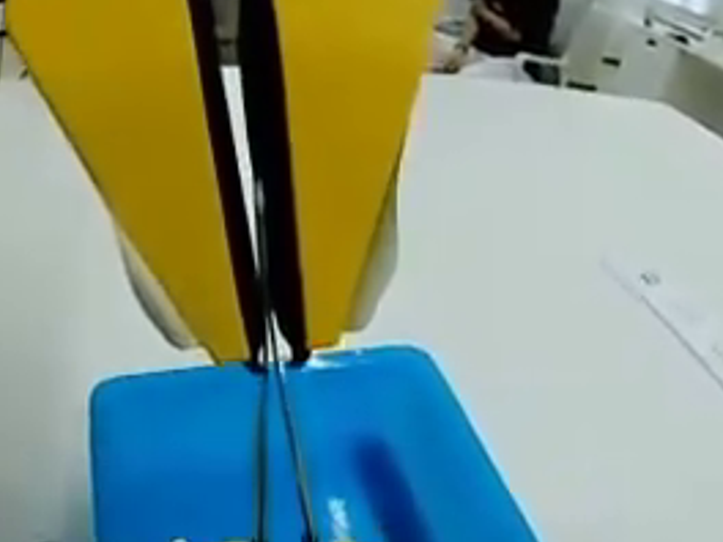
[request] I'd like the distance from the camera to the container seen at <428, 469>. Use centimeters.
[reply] It's 19.9 centimeters away.
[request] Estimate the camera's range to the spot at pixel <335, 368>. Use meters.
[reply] Looks like 0.204 meters.
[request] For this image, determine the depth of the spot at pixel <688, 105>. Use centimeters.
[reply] Roughly 263.1 centimeters.
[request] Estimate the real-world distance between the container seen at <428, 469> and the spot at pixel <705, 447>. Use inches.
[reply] That's roughly 6.9 inches.
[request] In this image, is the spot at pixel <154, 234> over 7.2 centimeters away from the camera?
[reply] No.
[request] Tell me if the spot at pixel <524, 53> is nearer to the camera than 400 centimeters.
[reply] Yes.
